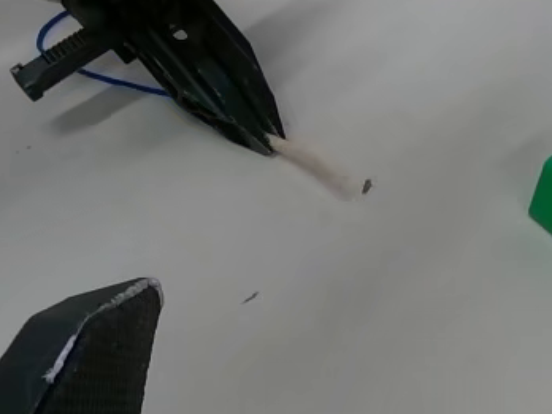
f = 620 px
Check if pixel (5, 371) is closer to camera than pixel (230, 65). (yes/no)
Yes.
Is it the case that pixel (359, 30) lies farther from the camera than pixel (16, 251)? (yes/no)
Yes.
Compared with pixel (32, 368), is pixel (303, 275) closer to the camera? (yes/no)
No.
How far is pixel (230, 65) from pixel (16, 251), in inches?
4.2 in.
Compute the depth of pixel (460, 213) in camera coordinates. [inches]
8.6 in.
